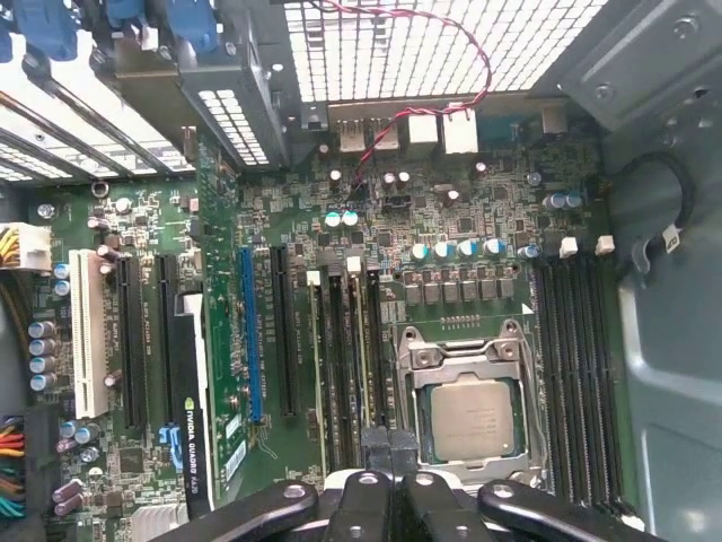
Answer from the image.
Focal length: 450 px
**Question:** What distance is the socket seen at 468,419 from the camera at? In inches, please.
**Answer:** I'd say 9.3 inches.

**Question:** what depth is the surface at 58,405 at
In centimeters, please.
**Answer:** Depth: 23.1 centimeters.

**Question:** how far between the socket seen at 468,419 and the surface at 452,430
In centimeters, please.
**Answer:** Around 1.0 centimeters, point to point.

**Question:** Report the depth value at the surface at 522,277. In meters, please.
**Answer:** Estimated at 0.250 meters.

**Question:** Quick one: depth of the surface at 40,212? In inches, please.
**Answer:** 9.5 inches.

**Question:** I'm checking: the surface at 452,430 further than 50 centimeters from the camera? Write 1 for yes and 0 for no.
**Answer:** 0

